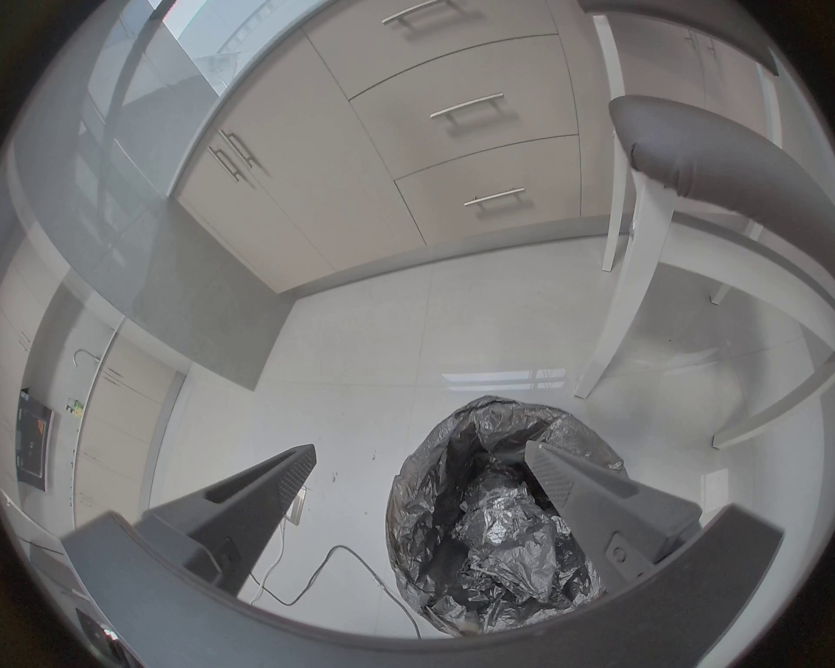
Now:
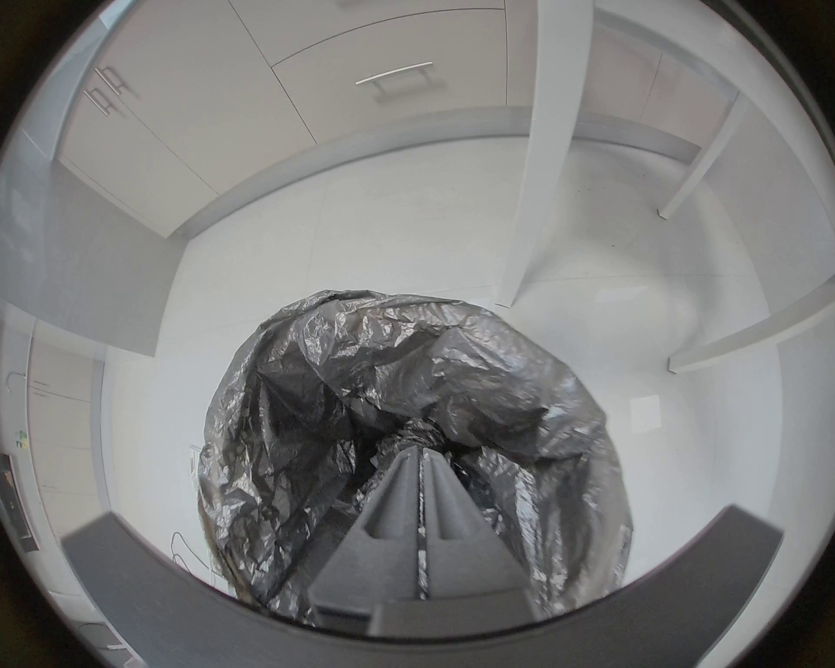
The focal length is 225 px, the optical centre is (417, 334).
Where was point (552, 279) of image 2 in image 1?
[619, 374]
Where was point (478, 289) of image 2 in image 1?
[561, 382]
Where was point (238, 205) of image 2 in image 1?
[349, 279]
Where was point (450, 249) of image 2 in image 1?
[539, 348]
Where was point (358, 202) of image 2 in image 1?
[461, 297]
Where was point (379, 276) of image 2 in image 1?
[482, 365]
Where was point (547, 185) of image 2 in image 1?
[617, 338]
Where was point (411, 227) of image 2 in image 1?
[507, 325]
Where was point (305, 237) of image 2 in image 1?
[417, 322]
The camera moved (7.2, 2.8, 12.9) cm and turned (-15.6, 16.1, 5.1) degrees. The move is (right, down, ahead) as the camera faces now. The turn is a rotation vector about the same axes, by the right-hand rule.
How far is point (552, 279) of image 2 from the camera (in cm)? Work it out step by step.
Same point in image 1: (619, 374)
Lens distortion: too large to triangulate
Estimated depth ≈ 33.9 cm
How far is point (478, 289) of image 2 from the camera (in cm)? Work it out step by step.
Same point in image 1: (561, 382)
Lens distortion: too large to triangulate
Estimated depth ≈ 36.1 cm
